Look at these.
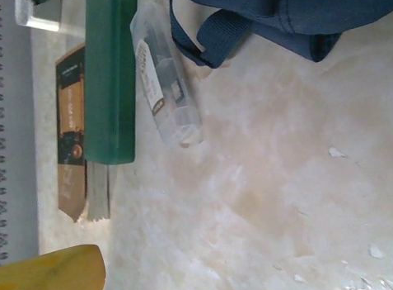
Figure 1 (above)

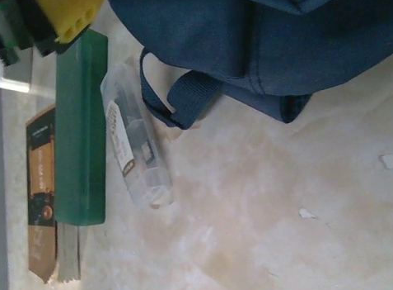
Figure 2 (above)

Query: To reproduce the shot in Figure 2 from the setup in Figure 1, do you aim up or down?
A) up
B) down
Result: A
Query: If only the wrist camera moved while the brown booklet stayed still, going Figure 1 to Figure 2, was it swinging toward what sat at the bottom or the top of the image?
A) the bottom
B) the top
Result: B
